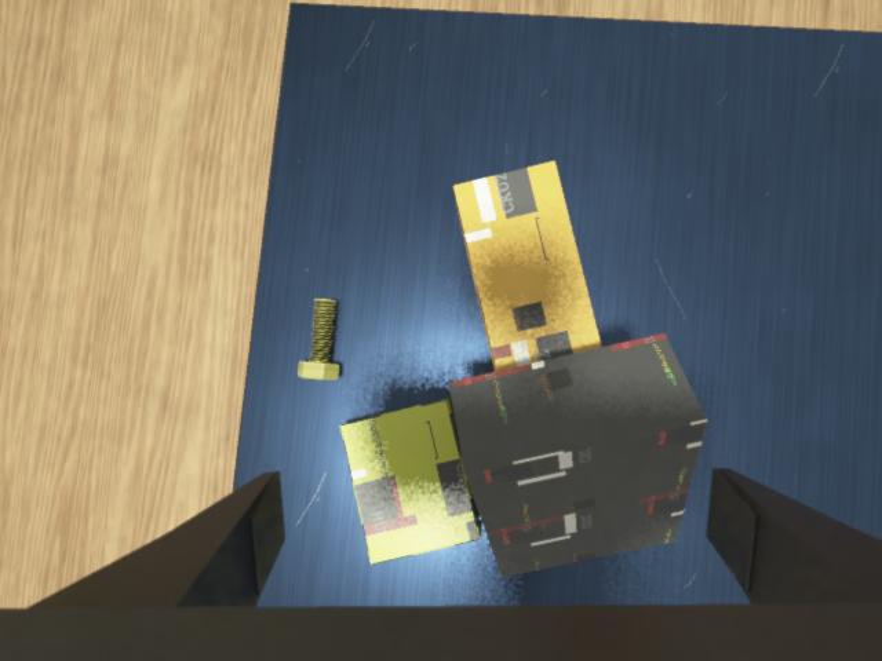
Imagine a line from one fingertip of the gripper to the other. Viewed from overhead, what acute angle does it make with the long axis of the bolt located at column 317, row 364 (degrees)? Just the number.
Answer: 85
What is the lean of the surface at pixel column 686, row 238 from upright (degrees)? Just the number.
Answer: 90
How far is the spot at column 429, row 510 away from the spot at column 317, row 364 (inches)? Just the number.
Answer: 4
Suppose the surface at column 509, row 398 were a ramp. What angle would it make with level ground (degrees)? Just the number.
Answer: 35
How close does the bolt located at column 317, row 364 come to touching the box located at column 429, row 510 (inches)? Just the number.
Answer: 1
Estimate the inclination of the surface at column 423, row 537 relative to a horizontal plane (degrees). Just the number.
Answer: 0
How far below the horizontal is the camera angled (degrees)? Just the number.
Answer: 84
